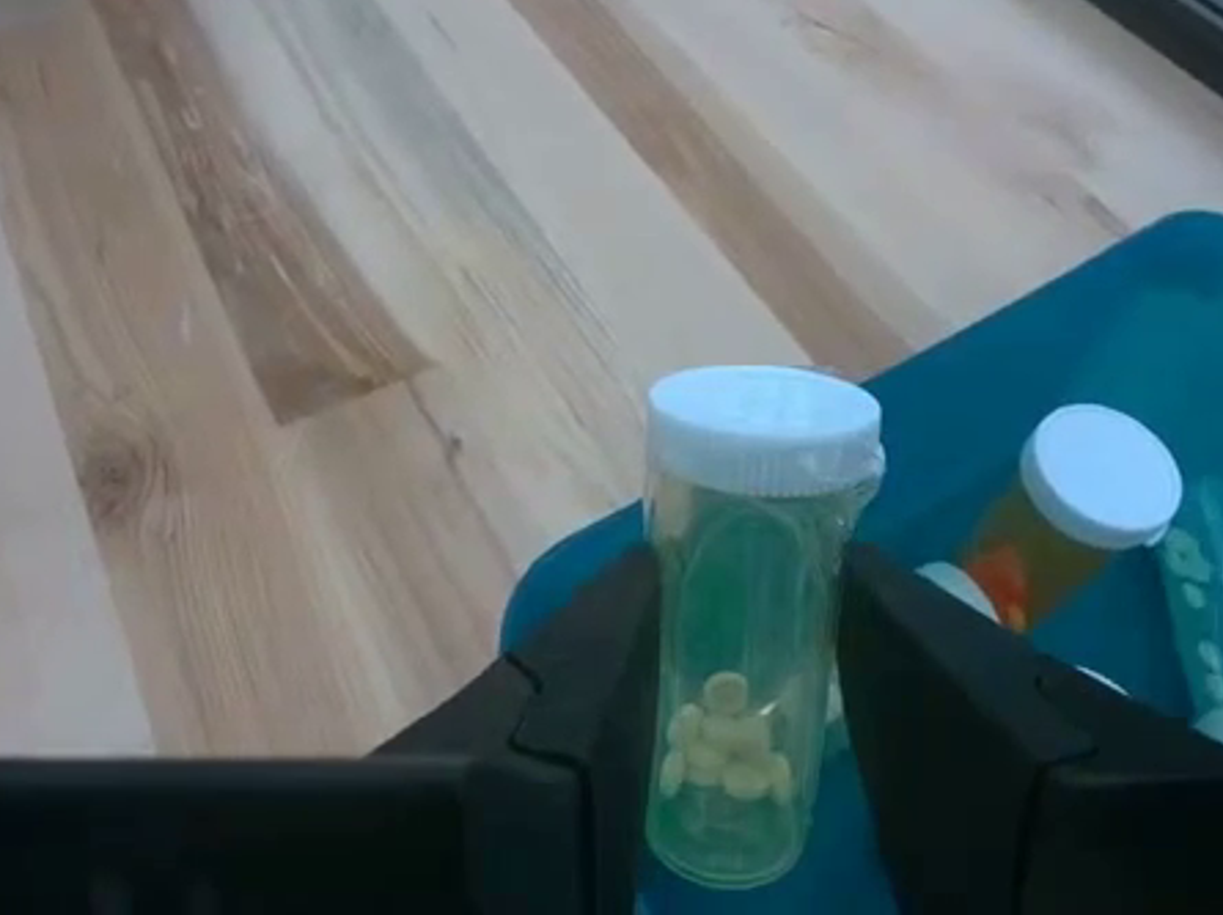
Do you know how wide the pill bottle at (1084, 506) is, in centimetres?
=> 2.3 centimeters
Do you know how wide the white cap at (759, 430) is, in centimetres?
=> 2.5 centimeters
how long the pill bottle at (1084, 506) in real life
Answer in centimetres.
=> 4.2 centimeters
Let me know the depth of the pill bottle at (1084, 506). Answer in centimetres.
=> 15.0 centimeters
